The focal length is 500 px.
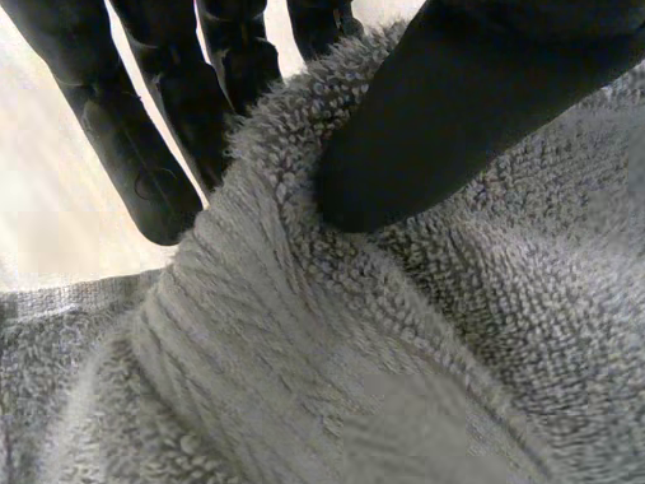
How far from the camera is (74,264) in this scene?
0.526 meters

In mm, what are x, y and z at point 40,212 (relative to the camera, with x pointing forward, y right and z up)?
(509, -296, 31)

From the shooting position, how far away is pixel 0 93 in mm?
480

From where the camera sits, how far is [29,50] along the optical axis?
18.89 inches

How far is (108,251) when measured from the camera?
533mm

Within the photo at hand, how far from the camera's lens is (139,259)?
54.2 centimetres

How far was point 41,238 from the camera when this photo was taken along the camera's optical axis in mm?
513

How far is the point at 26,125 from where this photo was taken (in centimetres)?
49.1

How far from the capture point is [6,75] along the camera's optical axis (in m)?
0.479

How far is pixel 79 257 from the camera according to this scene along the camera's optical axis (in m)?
0.526
